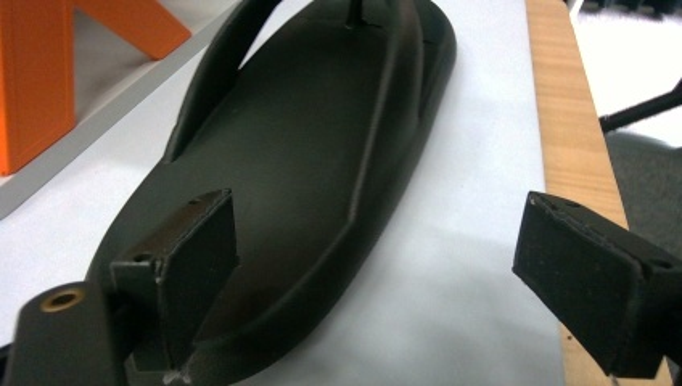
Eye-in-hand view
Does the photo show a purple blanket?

No.

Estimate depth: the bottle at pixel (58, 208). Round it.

I don't see a bottle.

